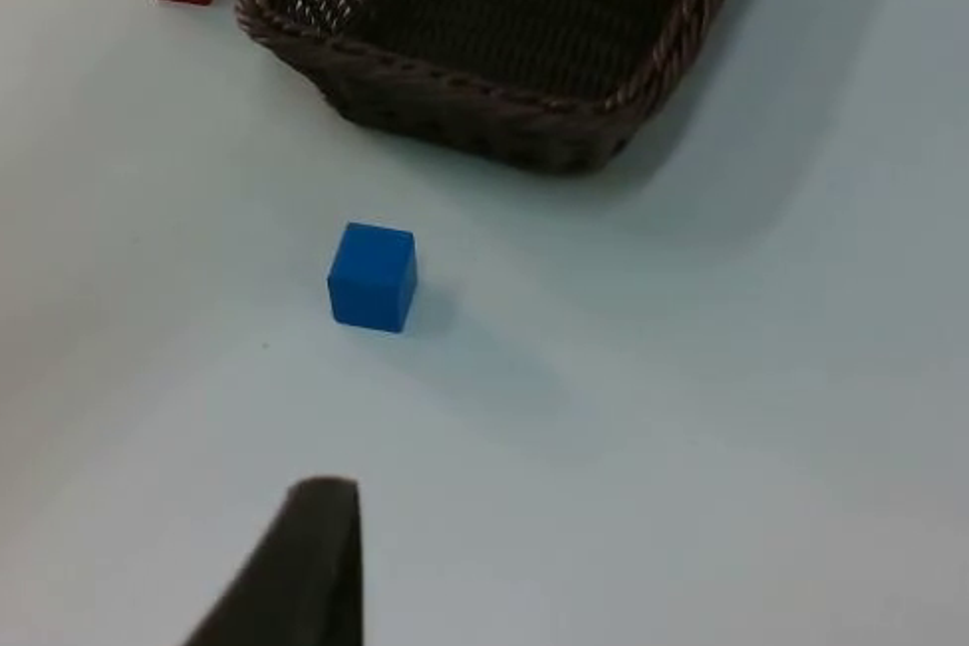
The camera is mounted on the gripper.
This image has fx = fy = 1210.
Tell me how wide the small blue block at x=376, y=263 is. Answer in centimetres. ~3.4cm.
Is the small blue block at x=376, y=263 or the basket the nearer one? The small blue block.
